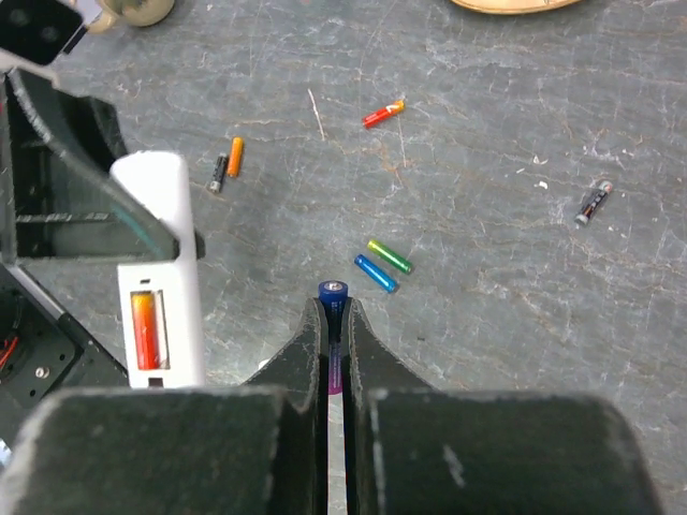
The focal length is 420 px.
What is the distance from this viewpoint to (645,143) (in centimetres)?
35.9

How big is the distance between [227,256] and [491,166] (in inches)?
10.23

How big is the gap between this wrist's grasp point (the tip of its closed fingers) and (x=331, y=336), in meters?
0.013

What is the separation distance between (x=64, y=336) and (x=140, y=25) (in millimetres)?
388

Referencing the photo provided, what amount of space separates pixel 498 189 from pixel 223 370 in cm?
29.1

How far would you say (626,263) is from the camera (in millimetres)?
331

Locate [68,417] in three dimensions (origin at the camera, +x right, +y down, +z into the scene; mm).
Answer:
(-22, 13, 33)

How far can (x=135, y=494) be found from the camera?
3.0cm

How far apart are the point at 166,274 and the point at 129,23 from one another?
18.00 inches

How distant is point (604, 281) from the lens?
1.081 ft

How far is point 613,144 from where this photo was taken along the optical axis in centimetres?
36.4

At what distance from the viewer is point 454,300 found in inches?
13.70

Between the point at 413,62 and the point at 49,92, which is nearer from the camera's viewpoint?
the point at 49,92

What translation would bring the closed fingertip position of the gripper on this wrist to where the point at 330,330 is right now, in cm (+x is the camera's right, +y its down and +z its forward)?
(-0.2, 0.6, -1.1)

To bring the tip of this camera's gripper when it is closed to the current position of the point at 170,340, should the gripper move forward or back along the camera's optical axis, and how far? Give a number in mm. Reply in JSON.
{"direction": "forward", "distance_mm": 76}

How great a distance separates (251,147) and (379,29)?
0.192 meters

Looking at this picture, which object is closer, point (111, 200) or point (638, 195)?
point (111, 200)

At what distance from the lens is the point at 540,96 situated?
1.290ft

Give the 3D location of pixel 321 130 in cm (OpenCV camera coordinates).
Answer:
(-2.1, -13.1, 42.9)

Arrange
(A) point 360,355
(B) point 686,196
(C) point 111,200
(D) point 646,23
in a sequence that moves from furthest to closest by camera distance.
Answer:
(D) point 646,23 → (B) point 686,196 → (C) point 111,200 → (A) point 360,355

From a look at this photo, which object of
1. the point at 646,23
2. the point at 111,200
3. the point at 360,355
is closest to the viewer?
the point at 360,355

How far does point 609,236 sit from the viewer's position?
1.116ft

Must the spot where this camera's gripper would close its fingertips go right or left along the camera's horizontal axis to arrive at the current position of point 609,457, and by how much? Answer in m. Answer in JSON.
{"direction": "right", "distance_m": 0.022}

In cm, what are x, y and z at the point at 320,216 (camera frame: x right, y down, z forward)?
(-2.0, -4.0, 39.7)

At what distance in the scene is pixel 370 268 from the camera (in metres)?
0.361

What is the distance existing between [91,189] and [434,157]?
28.7 cm

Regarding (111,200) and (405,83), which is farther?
(405,83)
